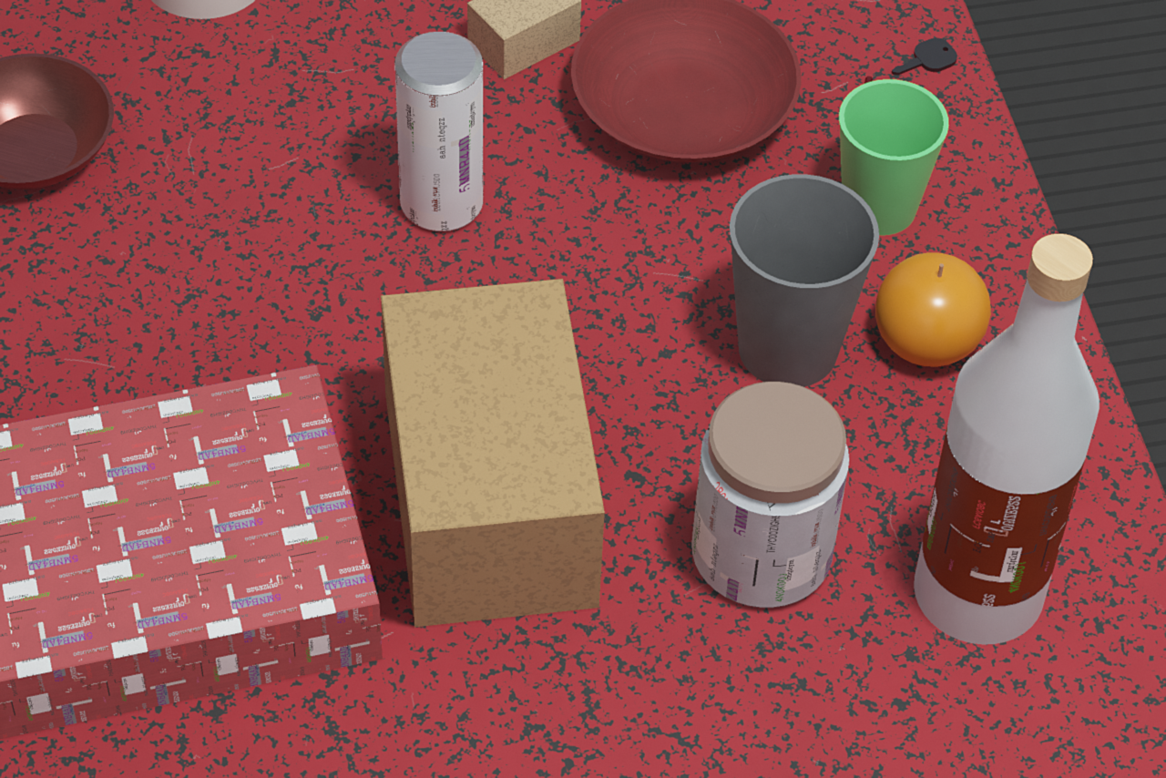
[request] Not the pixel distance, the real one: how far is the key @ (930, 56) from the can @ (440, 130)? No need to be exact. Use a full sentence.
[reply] The actual distance between the key @ (930, 56) and the can @ (440, 130) is close to 0.4m.
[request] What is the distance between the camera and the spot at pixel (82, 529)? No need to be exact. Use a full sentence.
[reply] The distance from the camera to the spot at pixel (82, 529) comes out to 1.6m.
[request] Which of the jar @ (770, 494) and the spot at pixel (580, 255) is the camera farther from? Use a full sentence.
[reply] Comparing the jar @ (770, 494) with the spot at pixel (580, 255), the object at greater depth is the spot at pixel (580, 255).
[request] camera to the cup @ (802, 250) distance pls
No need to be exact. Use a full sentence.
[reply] The distance between the lens and the cup @ (802, 250) is 1.7m.
